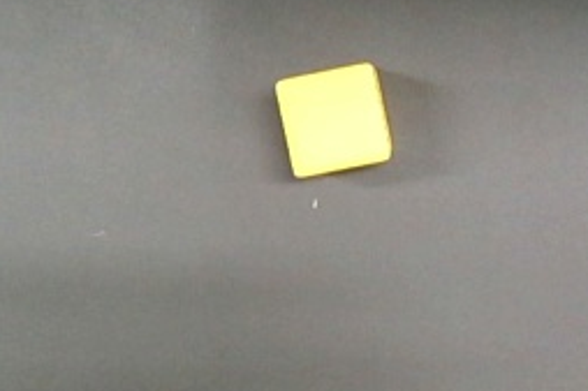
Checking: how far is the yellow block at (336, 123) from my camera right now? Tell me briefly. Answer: The distance between the lens and the yellow block at (336, 123) is 45.9 cm.
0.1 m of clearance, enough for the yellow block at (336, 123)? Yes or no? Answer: yes
